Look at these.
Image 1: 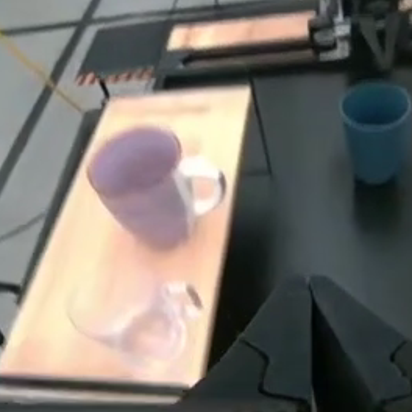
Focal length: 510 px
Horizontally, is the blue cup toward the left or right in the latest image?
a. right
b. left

a

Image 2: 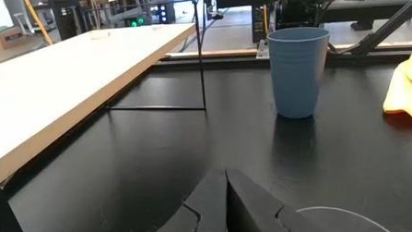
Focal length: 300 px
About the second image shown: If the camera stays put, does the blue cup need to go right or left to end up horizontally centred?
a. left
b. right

a

